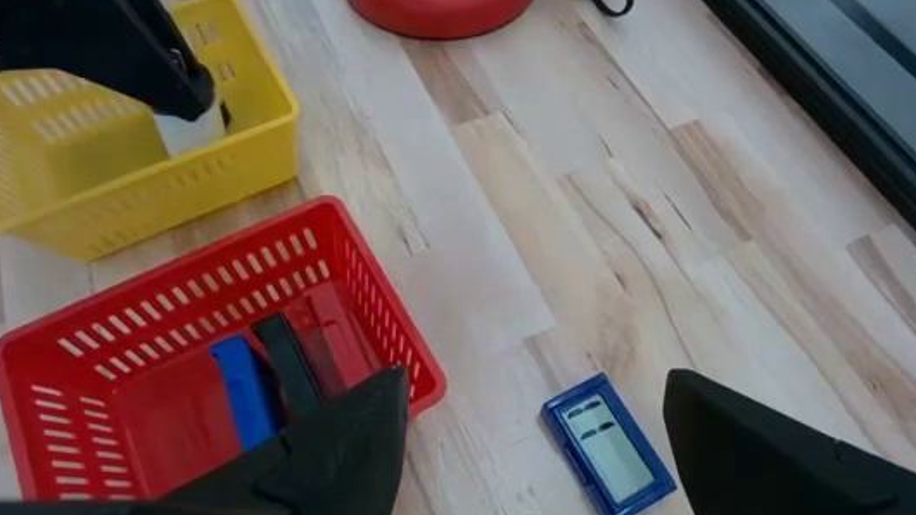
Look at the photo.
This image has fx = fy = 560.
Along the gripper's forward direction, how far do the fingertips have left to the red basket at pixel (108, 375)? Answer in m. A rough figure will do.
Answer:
0.14
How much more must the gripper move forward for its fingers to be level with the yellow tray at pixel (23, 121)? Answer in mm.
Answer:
230
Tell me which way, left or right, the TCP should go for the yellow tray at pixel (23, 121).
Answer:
left
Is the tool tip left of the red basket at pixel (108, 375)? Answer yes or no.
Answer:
No
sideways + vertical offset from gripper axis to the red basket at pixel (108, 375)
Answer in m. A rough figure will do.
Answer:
left by 0.19; down by 0.07
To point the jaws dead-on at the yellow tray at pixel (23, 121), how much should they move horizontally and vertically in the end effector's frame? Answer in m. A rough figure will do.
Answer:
left by 0.27; up by 0.04
